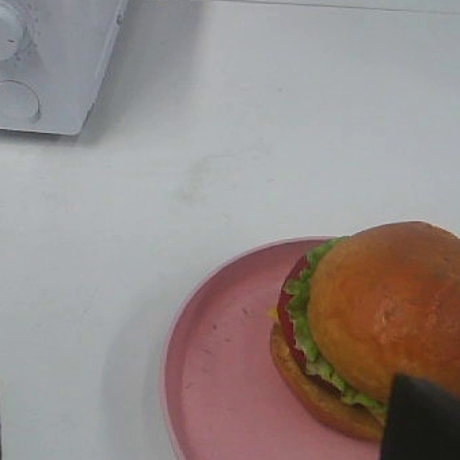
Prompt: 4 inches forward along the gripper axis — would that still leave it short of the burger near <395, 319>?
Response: Yes.

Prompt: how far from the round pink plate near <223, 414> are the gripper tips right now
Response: 26.6 centimeters.

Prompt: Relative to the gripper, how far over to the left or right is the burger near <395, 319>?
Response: 10.0 centimeters to the right.

